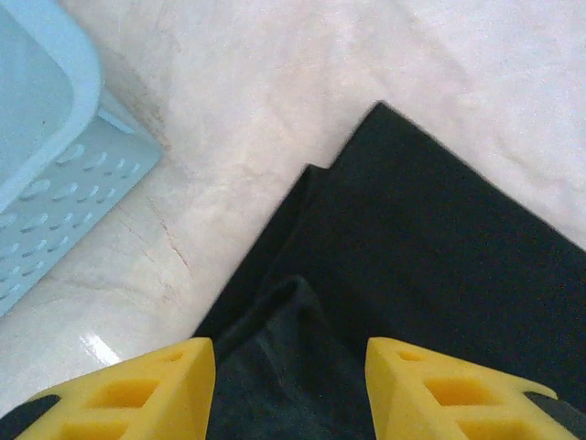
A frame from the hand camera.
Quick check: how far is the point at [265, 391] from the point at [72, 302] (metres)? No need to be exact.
about 0.11 metres
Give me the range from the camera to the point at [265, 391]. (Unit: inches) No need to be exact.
about 7 inches
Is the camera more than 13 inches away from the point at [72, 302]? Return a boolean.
false
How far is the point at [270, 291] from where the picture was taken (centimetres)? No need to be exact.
about 18 centimetres
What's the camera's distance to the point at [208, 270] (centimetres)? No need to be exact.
about 18 centimetres
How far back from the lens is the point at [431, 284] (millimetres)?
about 180 millimetres
